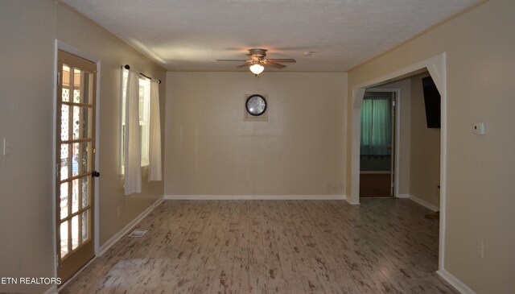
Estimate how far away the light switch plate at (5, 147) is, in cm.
236.3
